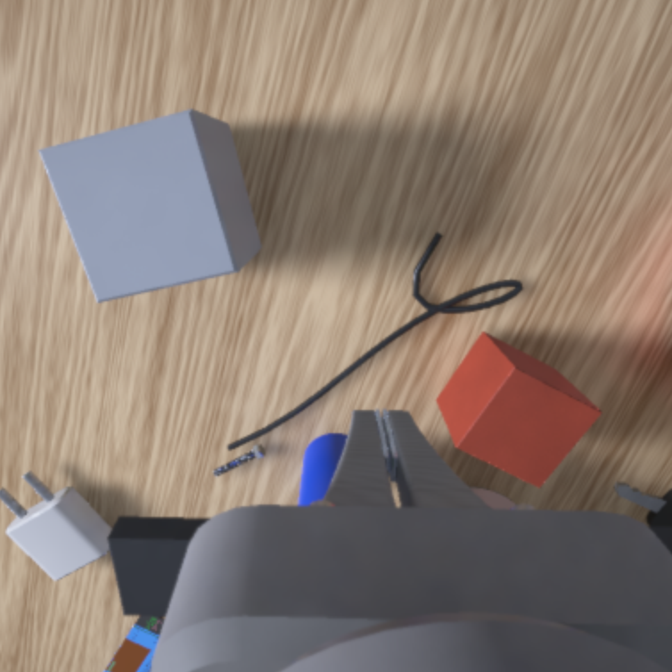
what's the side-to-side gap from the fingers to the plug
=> Left 14 centimetres
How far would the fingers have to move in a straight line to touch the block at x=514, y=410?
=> 6 centimetres
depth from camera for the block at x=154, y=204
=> 14 centimetres
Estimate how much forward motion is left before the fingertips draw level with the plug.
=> 5 centimetres
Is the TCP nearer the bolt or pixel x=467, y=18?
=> The bolt
